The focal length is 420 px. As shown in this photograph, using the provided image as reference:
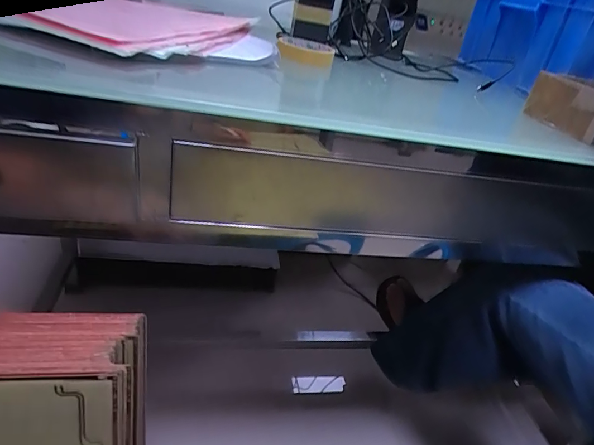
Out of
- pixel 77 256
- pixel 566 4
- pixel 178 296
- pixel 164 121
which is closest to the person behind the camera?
pixel 164 121

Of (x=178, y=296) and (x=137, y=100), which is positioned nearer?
(x=137, y=100)

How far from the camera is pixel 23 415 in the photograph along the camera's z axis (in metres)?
0.43

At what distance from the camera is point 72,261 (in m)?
1.15

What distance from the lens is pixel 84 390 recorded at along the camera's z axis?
1.412 feet

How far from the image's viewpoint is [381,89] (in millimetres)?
801

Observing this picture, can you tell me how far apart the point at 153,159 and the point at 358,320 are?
1.11 meters

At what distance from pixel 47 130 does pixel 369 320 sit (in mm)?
1203

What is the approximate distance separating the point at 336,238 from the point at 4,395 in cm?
41.2

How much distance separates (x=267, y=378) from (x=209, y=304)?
15.88 inches

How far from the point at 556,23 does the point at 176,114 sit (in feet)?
2.14

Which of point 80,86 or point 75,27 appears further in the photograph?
point 75,27

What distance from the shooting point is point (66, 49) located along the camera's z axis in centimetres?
41.4

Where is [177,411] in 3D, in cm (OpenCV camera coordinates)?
(-25.8, 41.0, 91.2)

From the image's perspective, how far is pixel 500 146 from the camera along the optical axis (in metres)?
0.44

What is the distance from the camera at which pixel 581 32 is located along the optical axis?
2.049 feet

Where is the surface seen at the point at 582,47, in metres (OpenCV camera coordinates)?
(0.437, -0.267, 0.625)

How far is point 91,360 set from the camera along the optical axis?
43.9cm

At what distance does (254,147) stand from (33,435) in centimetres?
38.4

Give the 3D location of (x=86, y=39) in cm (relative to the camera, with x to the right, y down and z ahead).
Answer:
(-20.1, -17.6, 40.7)

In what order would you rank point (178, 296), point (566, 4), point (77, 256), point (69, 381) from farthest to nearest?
1. point (178, 296)
2. point (77, 256)
3. point (566, 4)
4. point (69, 381)

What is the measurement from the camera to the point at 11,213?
38.0 centimetres

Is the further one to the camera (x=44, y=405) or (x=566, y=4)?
(x=566, y=4)
